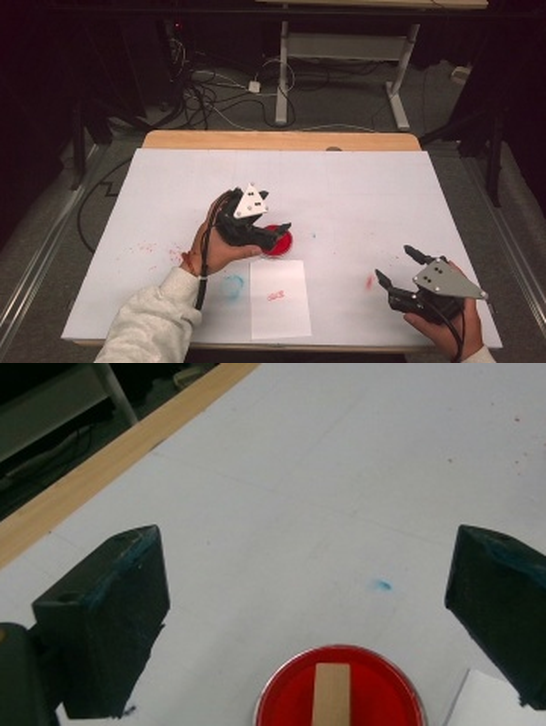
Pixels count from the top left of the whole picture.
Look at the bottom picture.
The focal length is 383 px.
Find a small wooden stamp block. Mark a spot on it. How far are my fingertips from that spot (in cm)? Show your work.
Where the fingertips would meet: pixel (304, 557), depth ≈ 10.8 cm
Small wooden stamp block: pixel (332, 709), depth ≈ 15.4 cm
Forward = object depth - fingertip depth = 15.4 - 10.8 = 4.6 cm
Right of the fingertips ≈ 1.3 cm
Down from the fingertips ≈ 5.9 cm
Distance = √(forward² + right² + down²) = √(4.6² + 1.3² + 5.9²) = 7.6 cm
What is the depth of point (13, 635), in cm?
6.6
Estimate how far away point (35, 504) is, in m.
0.379
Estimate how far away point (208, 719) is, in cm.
19.8
